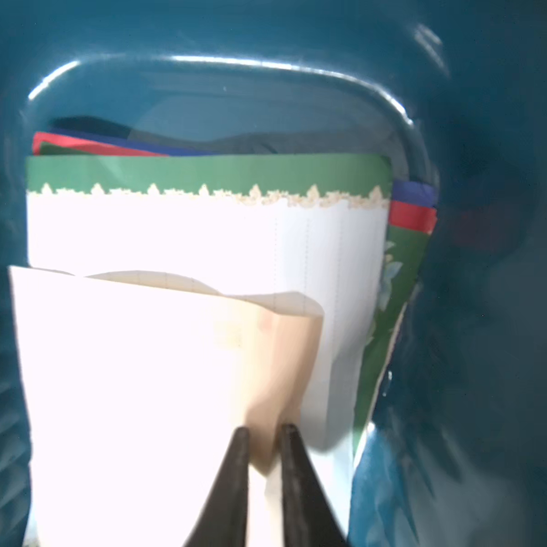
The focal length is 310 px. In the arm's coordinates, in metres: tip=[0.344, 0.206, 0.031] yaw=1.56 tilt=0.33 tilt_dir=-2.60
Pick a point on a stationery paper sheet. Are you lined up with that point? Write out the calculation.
Stationery paper sheet: at (250, 224)
Going straight down, the gripper lands at: (270, 443)
Error right in the picture ~ -0.006 m
Error up in the picture ~ 0.064 m
Picture right, in the arm's axes = (cos(yaw), sin(yaw)) = (cos(1.56), sin(1.56)) = (0.011, 1.000)
Picture up, in the arm's axes = (-sin(yaw), cos(yaw)) = (-1.000, 0.011)
Move = error right * picture right + error up * picture up = -0.006 * (0.011, 1.000) + 0.064 * (-1.000, 0.011) = (-0.064, -0.005) m
Target = tip + move = (0.344, 0.206) + (-0.064, -0.005) = (0.280, 0.201) m
Distance to move = sqrt((-0.064)**2 + (-0.005)**2) = 0.064 m
Lined up (within 0.02 m)? 0.064 >= 0.02, so no
